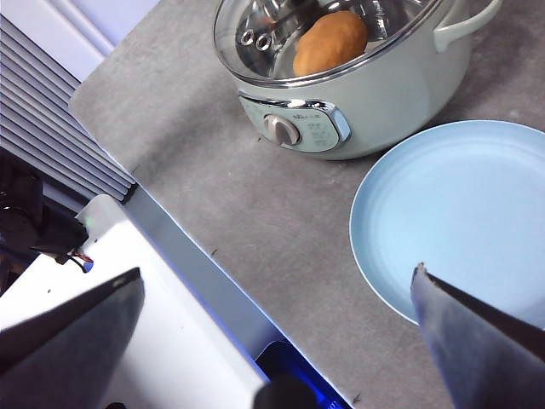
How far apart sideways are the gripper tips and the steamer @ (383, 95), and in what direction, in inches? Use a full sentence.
Centering the tool tip on the steamer @ (383, 95) calls for a sideways translation of 3.6in to the right.

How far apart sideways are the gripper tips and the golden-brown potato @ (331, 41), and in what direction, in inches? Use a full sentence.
Centering the tool tip on the golden-brown potato @ (331, 41) calls for a sideways translation of 2.0in to the right.

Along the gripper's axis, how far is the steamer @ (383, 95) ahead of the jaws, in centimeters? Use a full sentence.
The axial distance from the jaws to the steamer @ (383, 95) is 22.9cm.

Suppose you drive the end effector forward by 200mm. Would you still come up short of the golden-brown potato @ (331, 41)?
Yes

